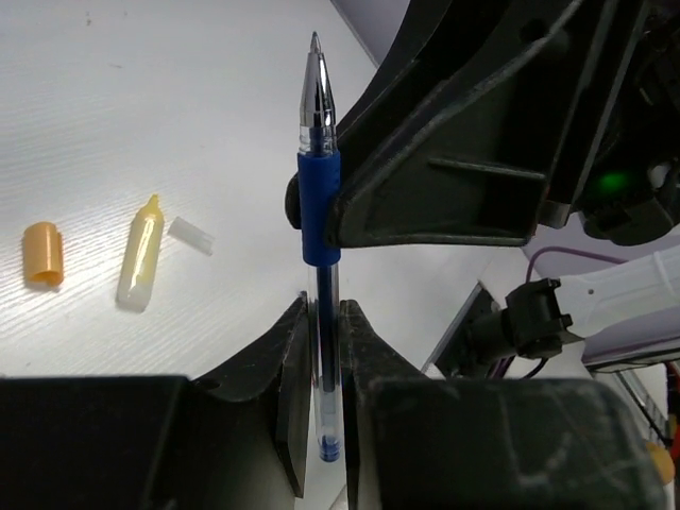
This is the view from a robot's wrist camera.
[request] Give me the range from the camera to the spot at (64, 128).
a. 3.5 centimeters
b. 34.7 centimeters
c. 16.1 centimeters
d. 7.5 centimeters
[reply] b. 34.7 centimeters
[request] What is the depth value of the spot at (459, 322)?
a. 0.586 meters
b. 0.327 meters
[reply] a. 0.586 meters
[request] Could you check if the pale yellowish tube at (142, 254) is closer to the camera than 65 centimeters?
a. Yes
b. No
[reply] a. Yes
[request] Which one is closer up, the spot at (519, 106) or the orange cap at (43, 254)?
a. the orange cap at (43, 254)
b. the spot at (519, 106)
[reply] b. the spot at (519, 106)
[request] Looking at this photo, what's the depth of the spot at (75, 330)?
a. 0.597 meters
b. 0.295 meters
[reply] b. 0.295 meters
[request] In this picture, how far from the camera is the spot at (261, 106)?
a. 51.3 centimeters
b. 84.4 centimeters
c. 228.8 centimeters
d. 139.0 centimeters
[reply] a. 51.3 centimeters
